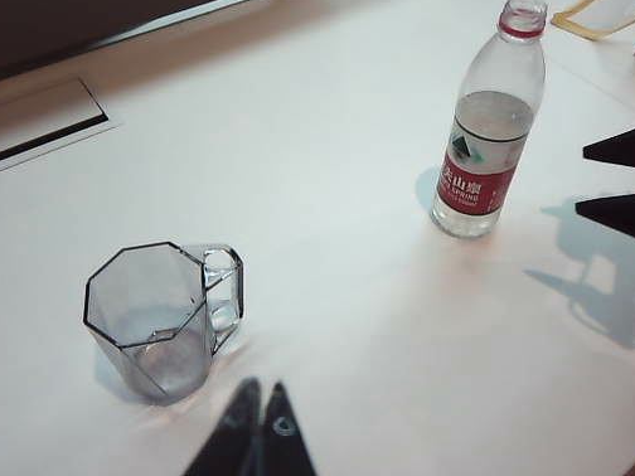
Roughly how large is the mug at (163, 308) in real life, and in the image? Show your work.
True span ~ 12.4 cm
Endpoints: (163, 242), (163, 403)
Apparent span = 403 - 242 = 161 px
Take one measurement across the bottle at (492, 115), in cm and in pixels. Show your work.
True span ~ 6.1 cm
Endpoints: (457, 103), (529, 129)
Apparent span = sqrt((529 - 457)**2 + (129 - 103)**2) = 77 px
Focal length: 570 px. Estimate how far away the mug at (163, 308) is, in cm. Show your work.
Distance from the camera = focal length * true span / apparent span = 570 * 12.4 / 161 = 43.9 cm
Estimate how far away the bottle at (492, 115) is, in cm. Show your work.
Distance from the camera = focal length * true span / apparent span = 570 * 6.1 / 77 = 45.2 cm
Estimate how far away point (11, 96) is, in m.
0.685
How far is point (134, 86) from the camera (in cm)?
70.4
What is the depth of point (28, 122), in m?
0.653
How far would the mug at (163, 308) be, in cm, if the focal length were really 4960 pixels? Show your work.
Distance from the camera = focal length * true span / apparent span = 4960 * 12.4 / 161 = 382.0 cm
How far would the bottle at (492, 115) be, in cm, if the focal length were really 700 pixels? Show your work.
Distance from the camera = focal length * true span / apparent span = 700 * 6.1 / 77 = 55.5 cm
